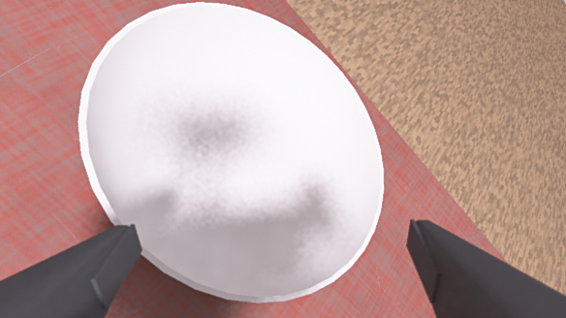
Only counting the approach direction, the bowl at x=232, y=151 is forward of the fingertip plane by 129 millimetres.
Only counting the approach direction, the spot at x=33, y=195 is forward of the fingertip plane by 63 millimetres.
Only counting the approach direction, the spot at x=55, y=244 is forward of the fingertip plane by 49 millimetres.
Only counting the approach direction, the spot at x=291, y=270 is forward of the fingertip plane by 69 millimetres.
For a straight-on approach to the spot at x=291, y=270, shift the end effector 3 millimetres to the right and 80 millimetres down.
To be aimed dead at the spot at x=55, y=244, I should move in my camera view down.
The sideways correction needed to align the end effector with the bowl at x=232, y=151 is 38 millimetres to the left.
